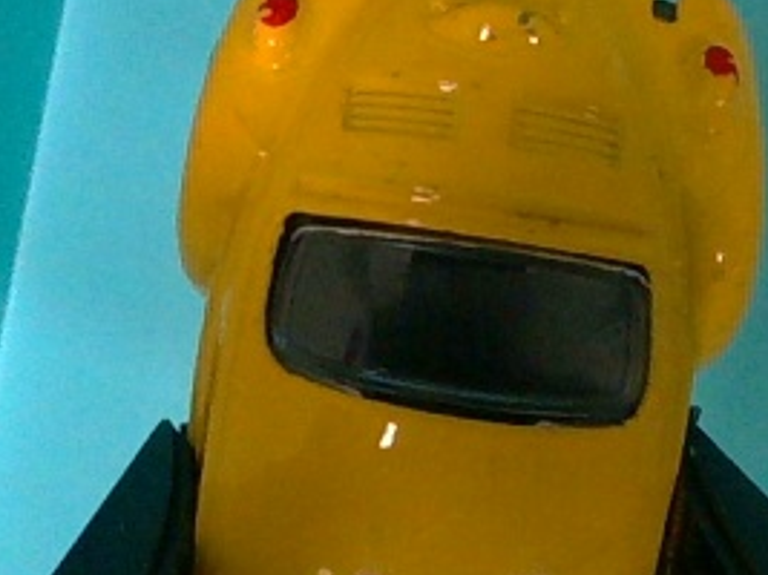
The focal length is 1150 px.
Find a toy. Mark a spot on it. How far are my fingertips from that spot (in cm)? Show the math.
Where the fingertips would meet: at (396, 431), depth: about 10.2 cm
Toy: at (470, 99), depth: about 8.0 cm
Ahead = object depth - fingertip depth = 8.0 - 10.2 = -2.2 cm
Right of the fingertips: about 0.3 cm
Down from the fingertips: about -2.8 cm
Total distance = sqrt(ahead^2 + right^2 + down^2) = sqrt((-2.2)^2 + 0.3^2 + (-2.8)^2) = 3.6 cm
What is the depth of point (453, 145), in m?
0.08
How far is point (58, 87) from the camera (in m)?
0.20
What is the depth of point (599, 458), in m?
0.08
